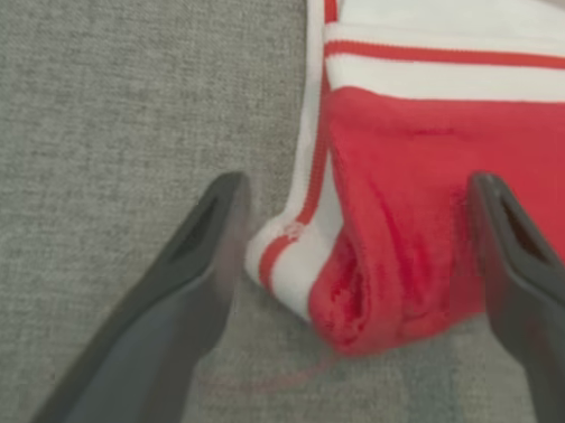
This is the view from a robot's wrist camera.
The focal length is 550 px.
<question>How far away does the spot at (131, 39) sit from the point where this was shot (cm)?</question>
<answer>13.3 cm</answer>
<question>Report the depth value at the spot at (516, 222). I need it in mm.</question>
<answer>88 mm</answer>
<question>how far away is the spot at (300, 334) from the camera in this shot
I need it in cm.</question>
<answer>11.6 cm</answer>
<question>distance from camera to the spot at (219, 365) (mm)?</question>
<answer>112 mm</answer>
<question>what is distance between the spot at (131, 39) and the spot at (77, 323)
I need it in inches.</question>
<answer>2.6 in</answer>
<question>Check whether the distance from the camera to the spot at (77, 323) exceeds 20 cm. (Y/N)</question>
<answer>N</answer>
